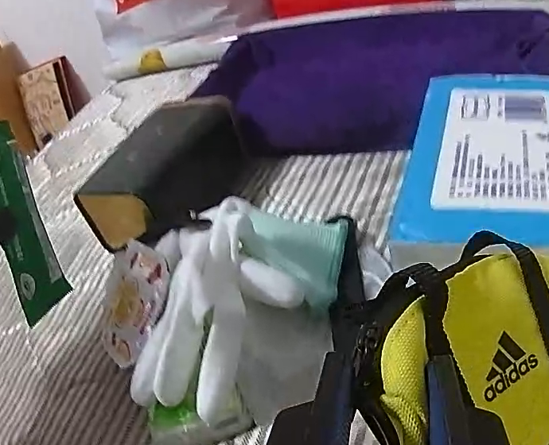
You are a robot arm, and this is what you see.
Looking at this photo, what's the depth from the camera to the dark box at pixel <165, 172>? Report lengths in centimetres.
roughly 32.0 cm
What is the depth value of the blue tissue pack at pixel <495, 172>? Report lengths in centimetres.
roughly 21.6 cm
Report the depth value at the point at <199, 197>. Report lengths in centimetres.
roughly 34.6 cm
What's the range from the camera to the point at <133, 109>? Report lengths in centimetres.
roughly 60.3 cm
